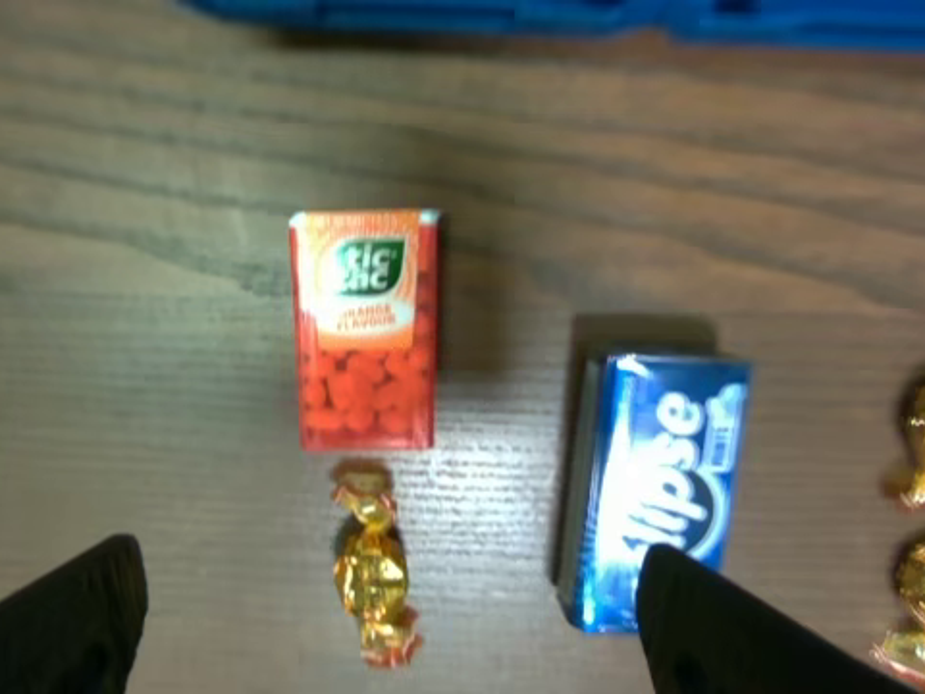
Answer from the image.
After a 90-degree counterclockwise rotation of the image, is the gold-wrapped candy at (x=372, y=590) positioned above or below the blue pack?
below
After rotating the image 360 degrees, does the blue pack appear to the left of the gold-wrapped candy at (x=372, y=590)?
no
